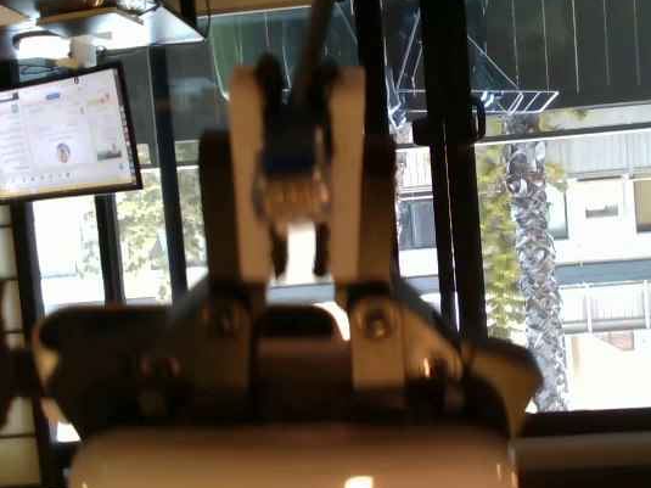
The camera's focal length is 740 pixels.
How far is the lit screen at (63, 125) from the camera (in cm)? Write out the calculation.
Actual size ~ 30.1 cm
Opposite edges: (58, 76), (71, 195)
Apparent size = sqrt((71 - 58)**2 + (195 - 76)**2) = 120 px
Distance from the camera = focal length * actual size / apparent size = 740 * 30.1 / 120 = 185.6 cm
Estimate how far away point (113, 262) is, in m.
2.62
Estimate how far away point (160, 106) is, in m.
2.60
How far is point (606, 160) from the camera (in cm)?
263.6
